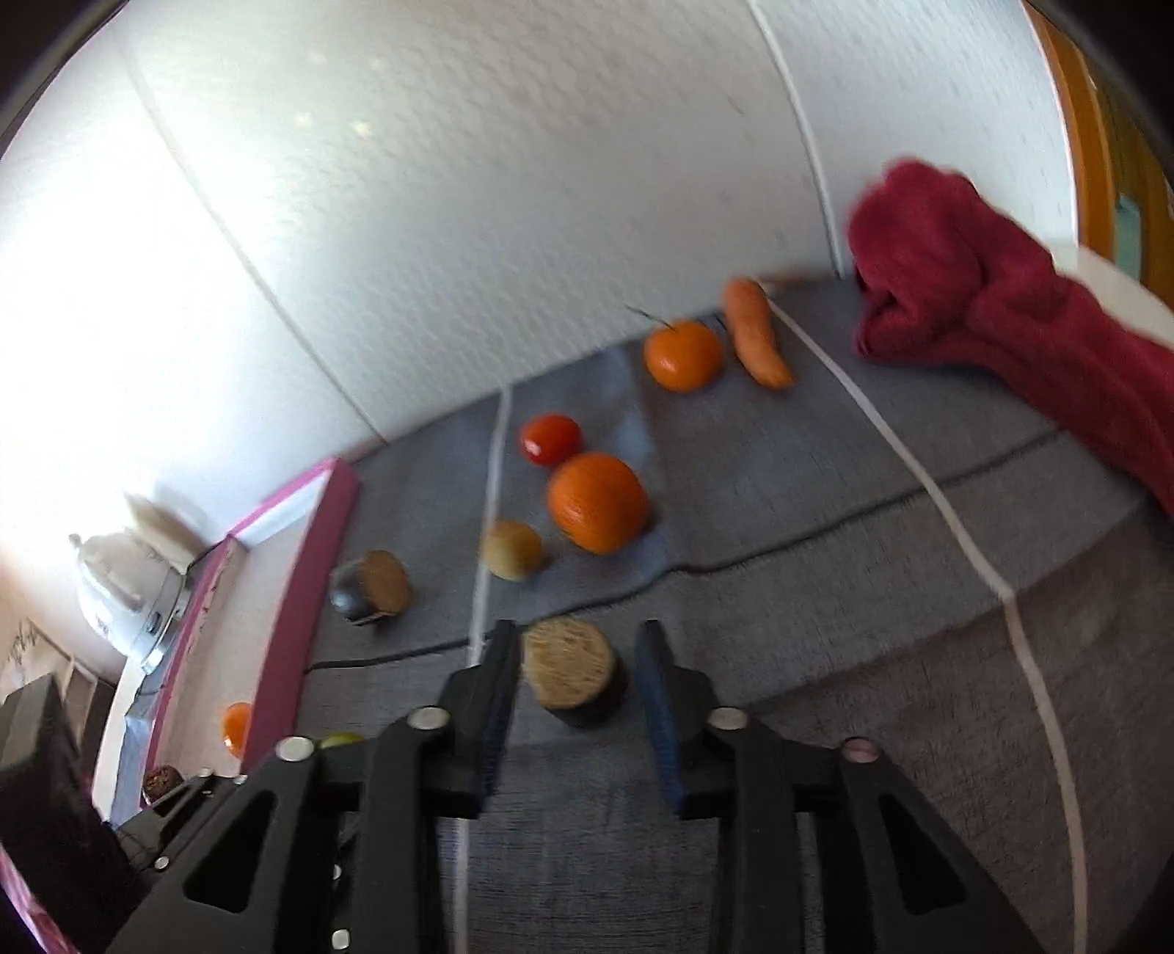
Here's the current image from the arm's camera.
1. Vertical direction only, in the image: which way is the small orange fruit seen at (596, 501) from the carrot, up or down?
down
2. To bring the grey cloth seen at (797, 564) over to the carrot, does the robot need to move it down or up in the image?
up
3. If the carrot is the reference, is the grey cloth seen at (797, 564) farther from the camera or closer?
closer
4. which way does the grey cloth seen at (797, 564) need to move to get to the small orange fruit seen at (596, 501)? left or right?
left
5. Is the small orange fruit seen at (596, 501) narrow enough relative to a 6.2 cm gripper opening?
yep
